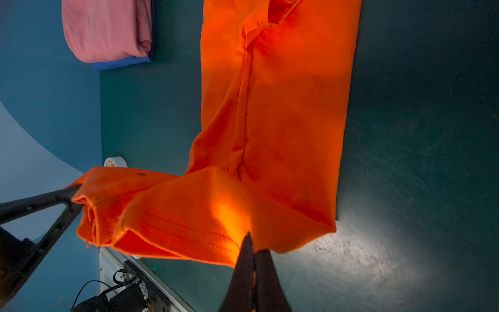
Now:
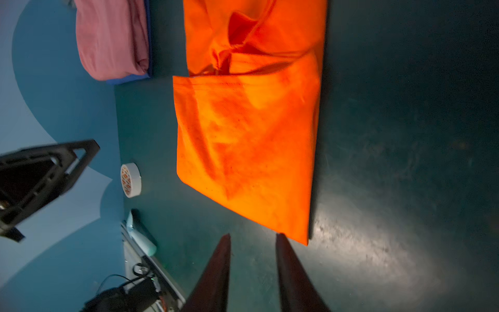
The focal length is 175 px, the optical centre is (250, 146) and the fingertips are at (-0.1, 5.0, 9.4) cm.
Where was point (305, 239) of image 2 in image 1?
[333, 220]
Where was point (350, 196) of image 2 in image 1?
[383, 172]
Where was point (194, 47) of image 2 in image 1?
[212, 27]
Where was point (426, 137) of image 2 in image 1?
[460, 109]
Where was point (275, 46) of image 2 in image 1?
[307, 29]
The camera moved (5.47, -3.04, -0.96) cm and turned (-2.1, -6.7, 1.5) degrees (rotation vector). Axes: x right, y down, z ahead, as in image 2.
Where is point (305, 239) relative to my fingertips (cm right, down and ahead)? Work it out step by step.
In image 1: (333, 220)
Lens distortion: small
Corrected for the turn = (333, 220) rotated by (2.1, 6.7, -1.5) degrees = (360, 215)
Disparity in x = 360 - 305 = 55 px
Pixels from centre = 360 - 250 = 110 px
Depth = (focal length × move right - pixels from centre × move ahead) / disparity = (175 × 5.47 - 110 × (-0.96)) / 55 = (957.25 - (-105.6)) / 55 = 1062.85 / 55 = 19.3 cm
Right of the camera ≈ 6.0 cm
Down from the camera ≈ 9.6 cm
From the fingertips = (right, down, depth) - fingertips = (6.0, 9.6, 19.3) - (-0.1, 5.0, 9.4) = (6.1, 4.6, 9.9) cm
Is that point where the fingertips would close? no
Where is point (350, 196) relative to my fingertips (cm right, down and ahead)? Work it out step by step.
In image 1: (383, 172)
Lens distortion: small
Corrected for the turn = (383, 172) rotated by (2.1, 6.7, -1.5) degrees = (418, 164)
Disparity in x = 418 - 350 = 68 px
Pixels from centre = 418 - 250 = 168 px
Depth = (focal length × move right - pixels from centre × move ahead) / disparity = (175 × 5.47 - 168 × (-0.96)) / 68 = (957.25 - (-161.28)) / 68 = 1118.53 / 68 = 16.4 cm
Right of the camera ≈ 9.3 cm
Down from the camera ≈ 4.5 cm
From the fingertips = (right, down, depth) - fingertips = (9.3, 4.5, 16.4) - (-0.1, 5.0, 9.4) = (9.4, -0.5, 7.0) cm
Is that point where the fingertips would close? no
